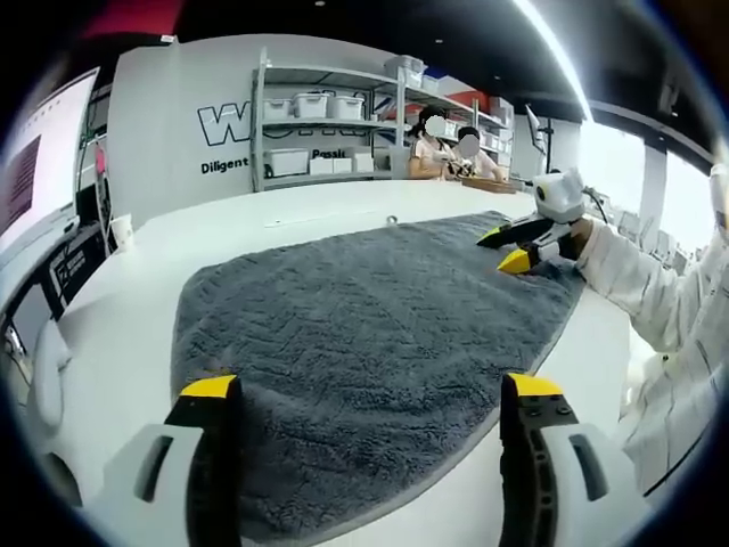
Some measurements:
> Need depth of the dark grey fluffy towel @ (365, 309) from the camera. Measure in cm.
The camera is 20.9 cm from the dark grey fluffy towel @ (365, 309).
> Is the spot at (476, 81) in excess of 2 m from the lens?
yes
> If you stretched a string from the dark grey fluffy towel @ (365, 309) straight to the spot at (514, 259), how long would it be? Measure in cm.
Best guess: 20.7 cm.
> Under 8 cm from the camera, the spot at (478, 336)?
no
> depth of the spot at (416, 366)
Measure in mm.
The depth is 152 mm.
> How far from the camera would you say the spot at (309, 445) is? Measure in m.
The spot at (309, 445) sits about 0.099 m away.
